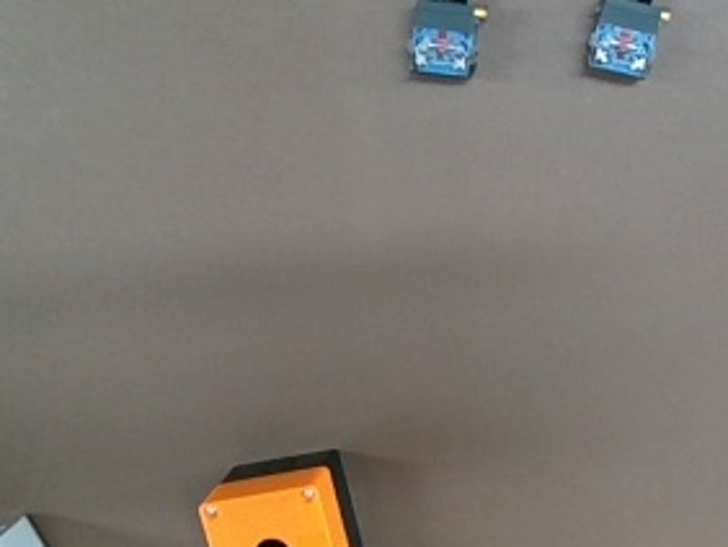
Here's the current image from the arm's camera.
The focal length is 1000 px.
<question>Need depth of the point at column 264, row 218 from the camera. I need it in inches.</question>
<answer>It's about 24.7 inches away.</answer>
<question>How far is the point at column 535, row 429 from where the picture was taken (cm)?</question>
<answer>It's 61.9 centimeters away.</answer>
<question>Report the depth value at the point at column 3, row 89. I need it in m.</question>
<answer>The point at column 3, row 89 sits about 0.644 meters away.</answer>
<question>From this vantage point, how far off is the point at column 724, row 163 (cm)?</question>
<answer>Approximately 56.7 centimeters.</answer>
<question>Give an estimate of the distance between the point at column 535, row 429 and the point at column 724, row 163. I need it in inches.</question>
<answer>They're about 7.9 inches apart.</answer>
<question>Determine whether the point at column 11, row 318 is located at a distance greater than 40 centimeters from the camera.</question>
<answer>Yes.</answer>
